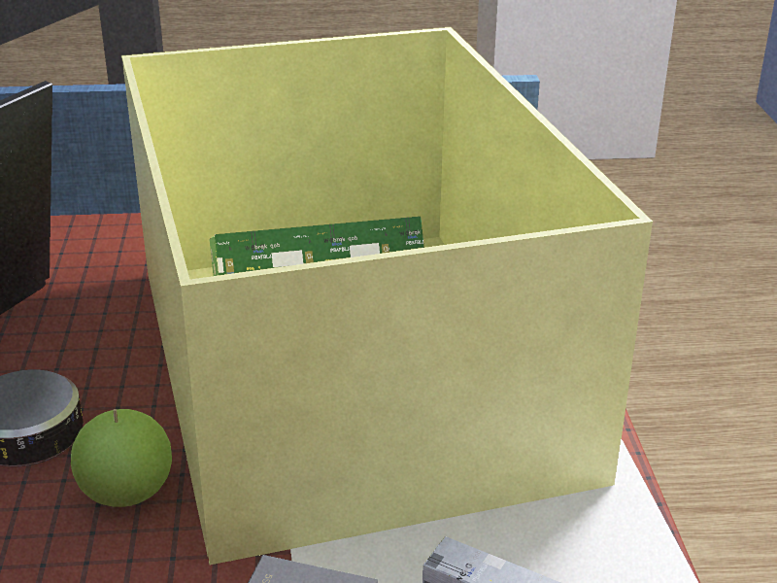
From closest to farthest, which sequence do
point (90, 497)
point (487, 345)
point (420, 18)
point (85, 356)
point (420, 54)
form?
point (487, 345), point (90, 497), point (85, 356), point (420, 54), point (420, 18)

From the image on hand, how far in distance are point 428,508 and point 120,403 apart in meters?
0.282

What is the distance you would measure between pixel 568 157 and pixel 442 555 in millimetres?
310

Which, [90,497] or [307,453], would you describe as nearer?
[307,453]

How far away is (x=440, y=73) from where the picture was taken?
1.066 metres

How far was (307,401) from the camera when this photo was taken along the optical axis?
719 millimetres

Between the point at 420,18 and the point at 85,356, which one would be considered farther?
the point at 420,18

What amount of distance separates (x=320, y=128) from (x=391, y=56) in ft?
0.309

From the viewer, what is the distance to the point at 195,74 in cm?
100.0

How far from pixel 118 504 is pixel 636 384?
1.627 metres

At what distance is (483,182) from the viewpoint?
1.007 m

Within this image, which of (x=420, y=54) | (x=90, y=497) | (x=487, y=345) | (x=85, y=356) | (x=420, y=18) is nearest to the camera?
(x=487, y=345)

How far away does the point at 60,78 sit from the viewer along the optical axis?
12.133 ft

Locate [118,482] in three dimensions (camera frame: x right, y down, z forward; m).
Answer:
(-0.186, 0.131, 0.780)

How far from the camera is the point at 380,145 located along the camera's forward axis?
1.086 meters

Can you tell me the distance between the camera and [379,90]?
1057 millimetres

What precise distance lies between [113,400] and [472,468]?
31.5 centimetres

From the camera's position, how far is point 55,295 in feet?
3.485

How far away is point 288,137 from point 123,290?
213 millimetres

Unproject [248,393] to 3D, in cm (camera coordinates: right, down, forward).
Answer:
(-8.7, 6.3, 70.3)

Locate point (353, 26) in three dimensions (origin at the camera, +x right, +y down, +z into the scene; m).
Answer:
(-0.130, -0.973, 4.168)

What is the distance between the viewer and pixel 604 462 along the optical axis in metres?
0.823
